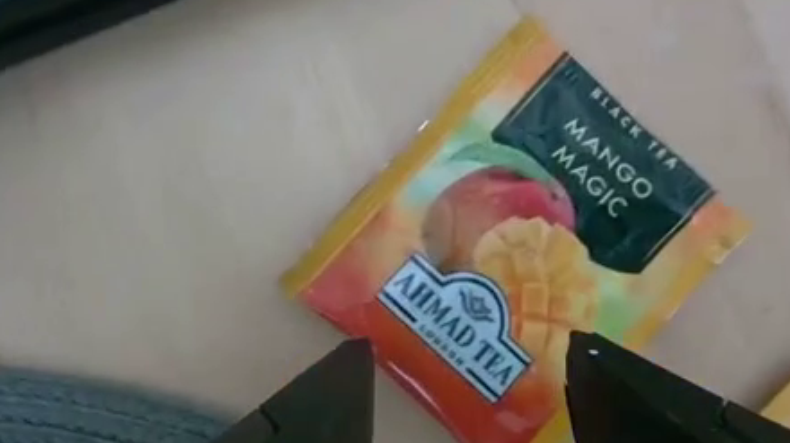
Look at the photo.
Along the tool axis, the orange-yellow packet at (x=516, y=286) sits beyond the tool tip by 2 cm.
